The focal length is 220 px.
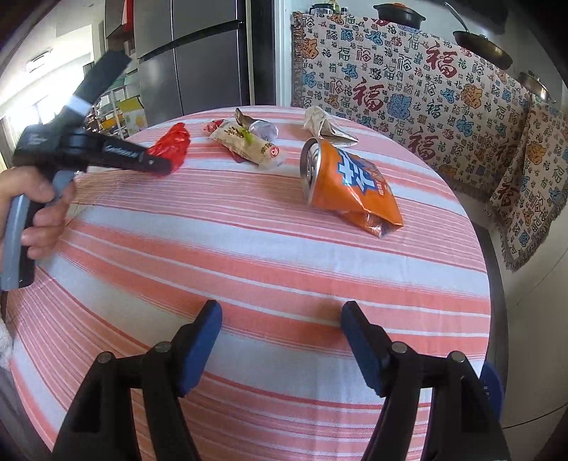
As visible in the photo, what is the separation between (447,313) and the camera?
12.4 cm

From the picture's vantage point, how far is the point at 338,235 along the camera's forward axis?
0.572 ft

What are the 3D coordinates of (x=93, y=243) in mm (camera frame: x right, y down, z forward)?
(-194, -2, 167)

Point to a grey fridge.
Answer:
(198,53)

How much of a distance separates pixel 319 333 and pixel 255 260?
6.9 cm

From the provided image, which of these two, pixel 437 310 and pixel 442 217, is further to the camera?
pixel 442 217

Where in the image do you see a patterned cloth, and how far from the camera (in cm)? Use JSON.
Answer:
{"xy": [408, 89], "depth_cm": 54.0}

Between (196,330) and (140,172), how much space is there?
27.3cm

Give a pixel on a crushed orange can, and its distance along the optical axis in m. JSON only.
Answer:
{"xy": [341, 181], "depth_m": 0.139}

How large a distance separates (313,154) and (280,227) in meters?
0.07

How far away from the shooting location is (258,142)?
0.752 ft

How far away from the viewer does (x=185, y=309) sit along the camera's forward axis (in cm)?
13.0

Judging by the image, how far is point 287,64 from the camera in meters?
0.65

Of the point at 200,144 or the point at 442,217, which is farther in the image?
the point at 200,144

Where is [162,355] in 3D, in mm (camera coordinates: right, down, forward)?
(-46, 43, 69)

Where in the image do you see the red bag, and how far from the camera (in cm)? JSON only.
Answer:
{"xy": [172, 145], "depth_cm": 19.7}

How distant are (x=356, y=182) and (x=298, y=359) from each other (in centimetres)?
12.2

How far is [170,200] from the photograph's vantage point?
20.7cm

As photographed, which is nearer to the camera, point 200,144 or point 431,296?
point 431,296

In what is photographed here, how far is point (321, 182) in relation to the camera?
0.14 metres

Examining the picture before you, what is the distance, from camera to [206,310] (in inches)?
4.13
